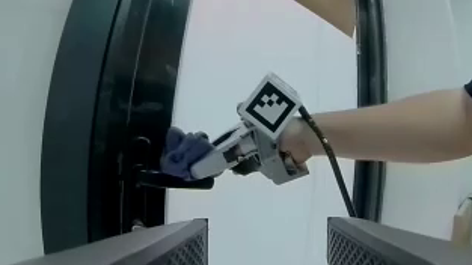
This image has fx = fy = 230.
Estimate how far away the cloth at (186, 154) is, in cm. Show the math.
Actual span ≈ 6.9 cm
Edges: (181, 177), (192, 133)
Span in pixels = √((192 − 181)² + (177 − 133)²) = 45 px
Depth = focal length × actual span / span in pixels = 230 × 6.9 / 45 = 35.3 cm
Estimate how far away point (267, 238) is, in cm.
52.4
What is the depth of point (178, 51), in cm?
38.4
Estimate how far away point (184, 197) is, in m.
0.398
